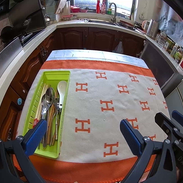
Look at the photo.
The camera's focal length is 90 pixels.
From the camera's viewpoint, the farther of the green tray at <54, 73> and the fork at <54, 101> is the green tray.
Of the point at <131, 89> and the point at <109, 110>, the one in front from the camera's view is the point at <109, 110>.
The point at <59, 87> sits thirty-one centimetres from the camera.
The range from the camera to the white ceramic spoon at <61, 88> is thirty-one centimetres.
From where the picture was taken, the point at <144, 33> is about eighty-seven centimetres away.
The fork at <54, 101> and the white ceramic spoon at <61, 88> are six centimetres apart.
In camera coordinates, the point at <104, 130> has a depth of twenty-five centimetres.
